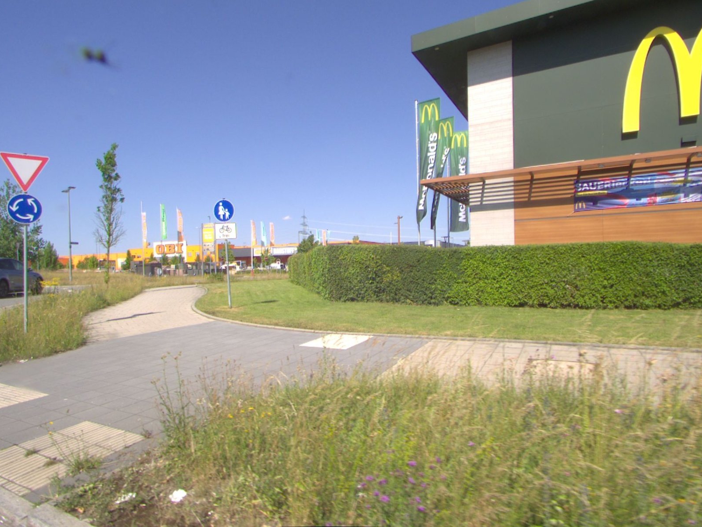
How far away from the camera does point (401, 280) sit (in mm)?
11988

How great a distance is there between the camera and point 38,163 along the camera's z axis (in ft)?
28.1

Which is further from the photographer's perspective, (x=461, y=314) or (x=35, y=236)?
(x=35, y=236)

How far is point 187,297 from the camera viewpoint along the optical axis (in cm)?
1580

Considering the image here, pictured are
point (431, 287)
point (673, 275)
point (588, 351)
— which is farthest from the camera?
point (431, 287)

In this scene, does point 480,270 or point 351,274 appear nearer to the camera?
point 480,270

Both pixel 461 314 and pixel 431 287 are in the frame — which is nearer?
pixel 461 314

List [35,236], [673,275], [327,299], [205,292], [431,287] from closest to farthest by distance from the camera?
[673,275]
[431,287]
[327,299]
[205,292]
[35,236]

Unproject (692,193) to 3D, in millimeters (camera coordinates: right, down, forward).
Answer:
(10353, -2051, 13721)

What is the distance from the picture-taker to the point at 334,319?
9434 millimetres

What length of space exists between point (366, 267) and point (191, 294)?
341 inches

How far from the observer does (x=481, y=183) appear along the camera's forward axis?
16585 mm

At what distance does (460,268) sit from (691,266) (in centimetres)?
452

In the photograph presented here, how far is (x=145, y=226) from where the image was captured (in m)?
52.7

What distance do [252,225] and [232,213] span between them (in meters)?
67.5

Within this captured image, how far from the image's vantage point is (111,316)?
1094cm

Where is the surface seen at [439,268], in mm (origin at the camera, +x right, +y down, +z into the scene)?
(2291, 145, 11299)

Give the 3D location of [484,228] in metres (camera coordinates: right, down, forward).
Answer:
(5.01, -1.26, 16.53)

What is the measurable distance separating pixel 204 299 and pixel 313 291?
4399 millimetres

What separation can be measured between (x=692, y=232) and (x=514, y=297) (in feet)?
24.6

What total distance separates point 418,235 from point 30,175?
64.7 ft

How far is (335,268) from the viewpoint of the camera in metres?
13.2

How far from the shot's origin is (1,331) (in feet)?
24.4
